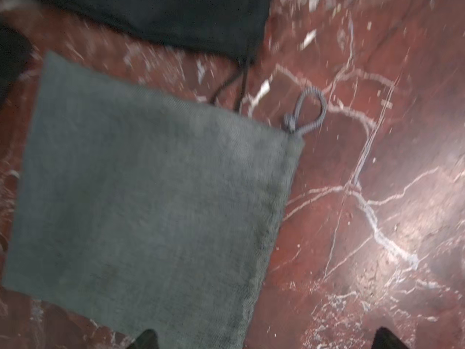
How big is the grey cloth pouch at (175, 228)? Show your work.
True span ≈ 24.8 cm
Endpoints: (20, 177), (269, 259)
Span in the image = sqrt((269 - 20)^2 + (259 - 177)^2) = 262 px
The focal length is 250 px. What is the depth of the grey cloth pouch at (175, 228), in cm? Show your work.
Depth = focal length * true span / span in the image = 250 * 24.8 / 262 = 23.7 cm
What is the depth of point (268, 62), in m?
0.20
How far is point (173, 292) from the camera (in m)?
0.23
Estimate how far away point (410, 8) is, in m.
0.19
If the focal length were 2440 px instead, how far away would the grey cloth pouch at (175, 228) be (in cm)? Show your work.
Depth = focal length * true span / span in the image = 2440 * 24.8 / 262 = 231.0 cm
